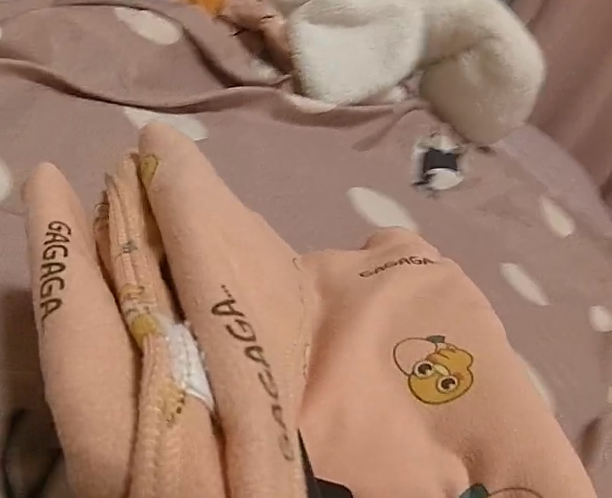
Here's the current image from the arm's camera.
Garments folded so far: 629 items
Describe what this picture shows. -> A peach-coloured piece of clothing printed with cartoon ducks and the word "GAGAGA" is bunched up over a mauve bedspread with pale spots, with a fluffy cream item behind it.
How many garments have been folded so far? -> 629 items have been folded so far.
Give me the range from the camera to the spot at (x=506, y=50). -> The camera is 52.0cm from the spot at (x=506, y=50).
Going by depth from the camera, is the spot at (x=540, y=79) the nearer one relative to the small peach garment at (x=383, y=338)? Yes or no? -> no
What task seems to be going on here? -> Someone or something seems to be handling a printed garment on a bed, perhaps to fold it.
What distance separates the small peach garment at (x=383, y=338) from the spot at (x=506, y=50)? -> Best guess: 49.3cm.
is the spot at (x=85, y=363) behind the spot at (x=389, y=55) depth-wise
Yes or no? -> no
